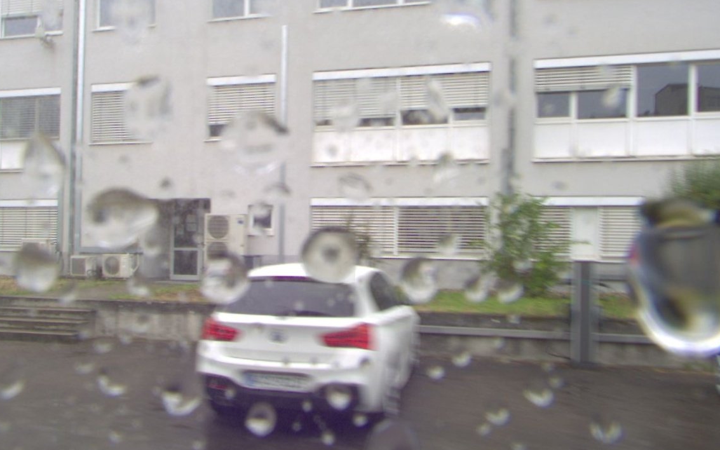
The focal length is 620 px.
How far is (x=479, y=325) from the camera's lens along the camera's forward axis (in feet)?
31.9

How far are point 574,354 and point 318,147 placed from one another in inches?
340

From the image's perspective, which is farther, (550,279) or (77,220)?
(77,220)

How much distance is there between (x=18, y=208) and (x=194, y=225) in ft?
16.7

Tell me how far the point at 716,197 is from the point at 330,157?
8400 mm

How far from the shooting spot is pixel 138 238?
16.3m

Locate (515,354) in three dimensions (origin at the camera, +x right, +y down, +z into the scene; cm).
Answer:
(228, 187, 965)

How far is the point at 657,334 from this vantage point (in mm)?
9400

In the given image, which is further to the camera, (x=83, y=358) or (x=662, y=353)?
(x=662, y=353)

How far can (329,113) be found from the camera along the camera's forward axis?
1591cm

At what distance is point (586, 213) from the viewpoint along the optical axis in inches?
595

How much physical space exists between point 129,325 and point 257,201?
6074 millimetres

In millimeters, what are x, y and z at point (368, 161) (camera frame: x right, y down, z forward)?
(169, -1507, 15798)

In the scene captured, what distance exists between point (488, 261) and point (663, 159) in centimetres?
466

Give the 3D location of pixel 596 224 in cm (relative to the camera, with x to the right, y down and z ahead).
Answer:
(532, 0, 1507)

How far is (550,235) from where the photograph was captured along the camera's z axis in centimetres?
1272

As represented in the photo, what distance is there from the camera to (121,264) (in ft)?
51.9

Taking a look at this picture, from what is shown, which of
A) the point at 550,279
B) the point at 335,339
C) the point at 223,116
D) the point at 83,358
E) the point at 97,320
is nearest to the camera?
the point at 335,339

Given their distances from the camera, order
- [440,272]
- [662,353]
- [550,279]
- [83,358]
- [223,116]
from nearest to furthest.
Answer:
[83,358] → [662,353] → [550,279] → [440,272] → [223,116]

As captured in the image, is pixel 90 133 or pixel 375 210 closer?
pixel 375 210

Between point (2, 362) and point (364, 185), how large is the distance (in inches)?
378

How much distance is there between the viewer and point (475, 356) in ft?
31.8

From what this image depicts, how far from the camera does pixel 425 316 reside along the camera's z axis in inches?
387
